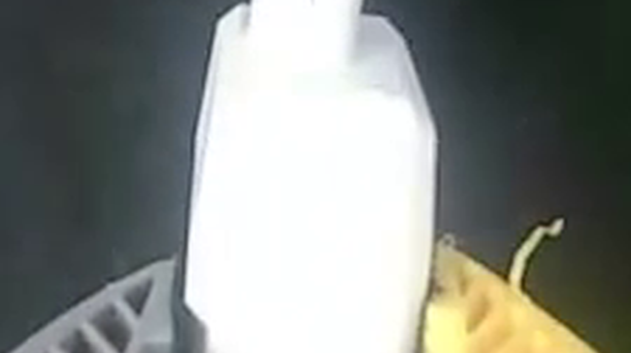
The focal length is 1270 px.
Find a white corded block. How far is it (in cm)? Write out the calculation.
Pixel: (315, 141)
Edge pixels: (189, 256), (426, 277)
Size in pixels = √((426 − 189)² + (277 − 256)²) = 238 px
Actual size ≈ 2.3 cm
Distance from the camera = focal length × actual size ÷ size in pixels = 1270 × 2.3 ÷ 238 = 12.3 cm
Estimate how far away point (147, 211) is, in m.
0.175
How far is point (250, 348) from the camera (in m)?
0.123
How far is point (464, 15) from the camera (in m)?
0.167
